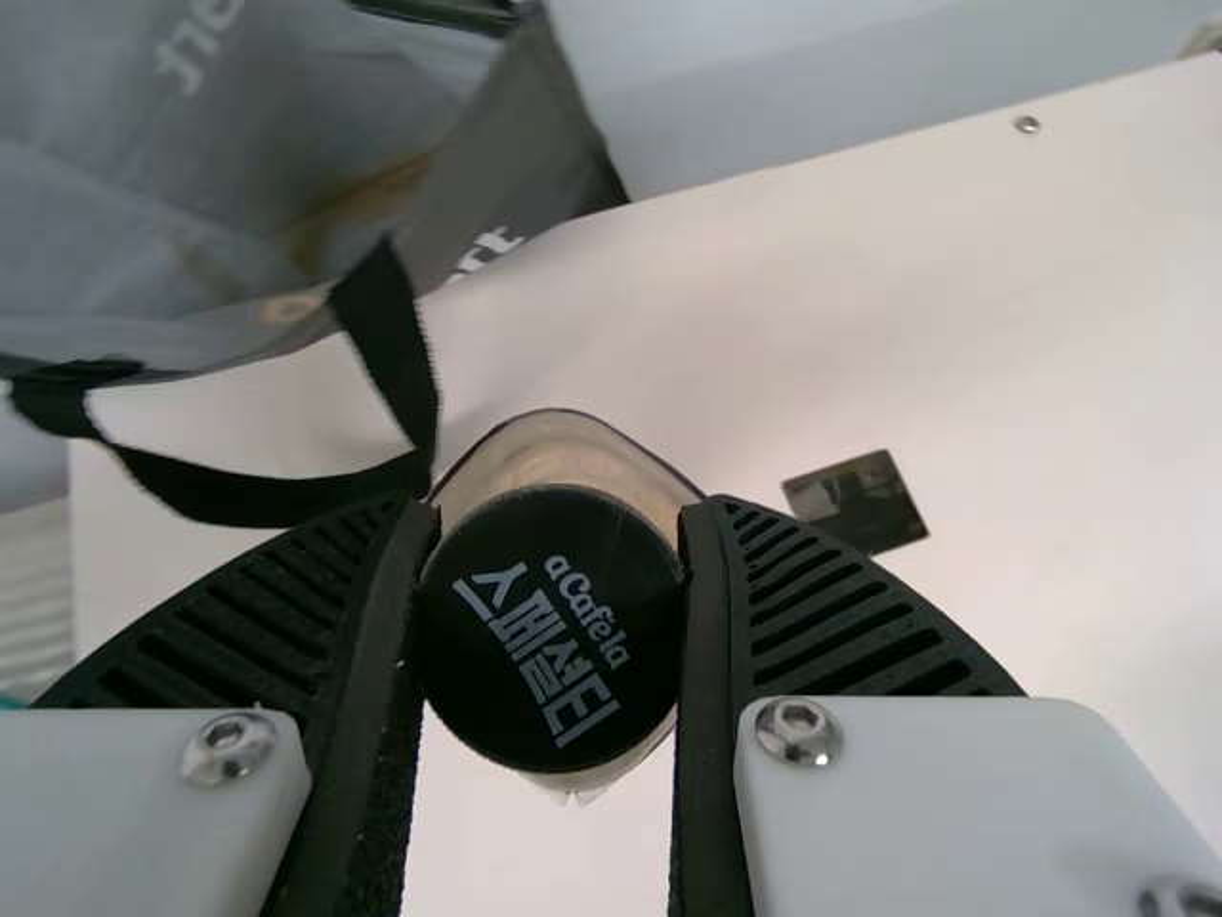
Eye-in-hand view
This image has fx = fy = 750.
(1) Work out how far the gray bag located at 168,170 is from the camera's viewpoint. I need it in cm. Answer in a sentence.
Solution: I'd say 42.9 cm.
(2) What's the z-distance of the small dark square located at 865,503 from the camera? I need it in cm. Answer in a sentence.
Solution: That's 38.4 cm.
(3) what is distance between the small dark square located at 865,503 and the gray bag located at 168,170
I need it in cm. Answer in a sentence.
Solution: I'd say 43.5 cm.
